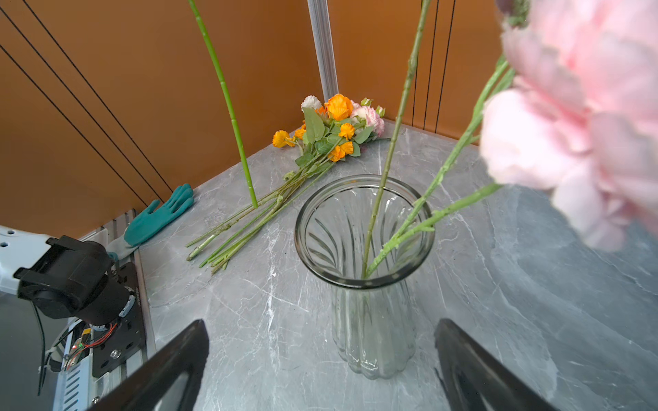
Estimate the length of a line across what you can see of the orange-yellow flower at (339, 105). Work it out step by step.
Real size ~ 5.8 cm
Opposite edges: (333, 97), (347, 117)
Size in pixels = sqrt((347 - 333)**2 + (117 - 97)**2) = 24 px
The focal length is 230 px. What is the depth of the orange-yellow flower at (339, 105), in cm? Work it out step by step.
Depth = focal length * real size / size in pixels = 230 * 5.8 / 24 = 55.6 cm
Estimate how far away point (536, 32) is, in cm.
6.2
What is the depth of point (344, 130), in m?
0.54
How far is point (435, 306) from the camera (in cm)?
32.2
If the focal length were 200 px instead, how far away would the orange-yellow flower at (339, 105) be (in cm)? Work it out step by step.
Depth = focal length * real size / size in pixels = 200 * 5.8 / 24 = 48.3 cm
